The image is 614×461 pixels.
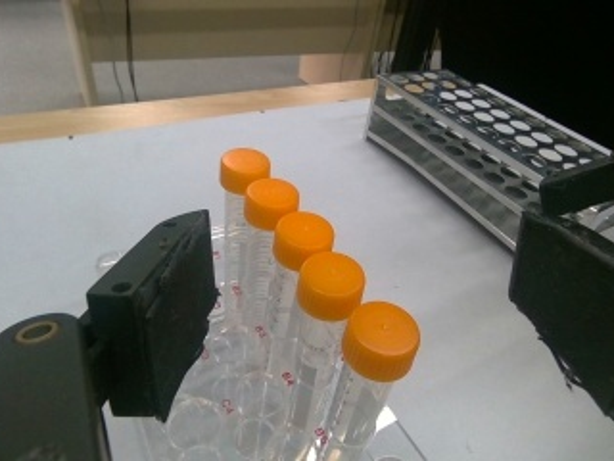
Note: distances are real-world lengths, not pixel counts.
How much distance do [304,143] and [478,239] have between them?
0.201m

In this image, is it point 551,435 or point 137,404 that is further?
point 551,435

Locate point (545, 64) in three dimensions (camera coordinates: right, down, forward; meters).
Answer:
(0.684, -0.476, 1.162)

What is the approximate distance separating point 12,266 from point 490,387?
30.5 cm

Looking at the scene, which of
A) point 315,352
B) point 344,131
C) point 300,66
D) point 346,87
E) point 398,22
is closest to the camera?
point 315,352

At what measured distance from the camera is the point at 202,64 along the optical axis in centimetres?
240.1

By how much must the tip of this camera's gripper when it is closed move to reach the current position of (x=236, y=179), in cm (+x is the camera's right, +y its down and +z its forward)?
(-4.2, -2.7, 5.6)

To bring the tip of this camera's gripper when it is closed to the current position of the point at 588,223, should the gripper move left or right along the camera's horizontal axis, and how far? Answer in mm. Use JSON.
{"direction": "right", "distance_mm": 181}

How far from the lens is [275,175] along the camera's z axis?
0.386 m

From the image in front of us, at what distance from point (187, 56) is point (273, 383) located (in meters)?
1.592

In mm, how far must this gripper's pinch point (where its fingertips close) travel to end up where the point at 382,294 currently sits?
185

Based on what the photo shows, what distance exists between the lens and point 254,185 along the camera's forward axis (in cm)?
15.9

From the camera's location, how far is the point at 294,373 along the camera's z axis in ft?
0.511

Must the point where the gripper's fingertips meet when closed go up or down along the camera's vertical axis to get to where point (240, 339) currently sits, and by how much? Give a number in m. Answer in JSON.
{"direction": "down", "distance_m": 0.037}

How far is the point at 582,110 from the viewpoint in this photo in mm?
1087

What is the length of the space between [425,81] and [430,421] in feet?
1.077

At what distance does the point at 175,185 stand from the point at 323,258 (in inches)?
10.10

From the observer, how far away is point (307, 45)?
66.96 inches

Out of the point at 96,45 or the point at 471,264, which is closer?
the point at 471,264

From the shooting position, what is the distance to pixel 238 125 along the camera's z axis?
451 mm

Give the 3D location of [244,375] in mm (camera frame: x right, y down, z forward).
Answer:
(-23, 54, 154)

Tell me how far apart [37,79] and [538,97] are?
7.223ft

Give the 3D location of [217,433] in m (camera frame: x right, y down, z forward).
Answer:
(-0.029, 0.067, 0.137)

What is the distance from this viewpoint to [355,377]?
0.118m

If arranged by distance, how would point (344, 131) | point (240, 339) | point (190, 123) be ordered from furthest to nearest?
1. point (344, 131)
2. point (190, 123)
3. point (240, 339)

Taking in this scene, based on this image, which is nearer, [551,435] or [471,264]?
[551,435]

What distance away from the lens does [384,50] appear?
184.0cm
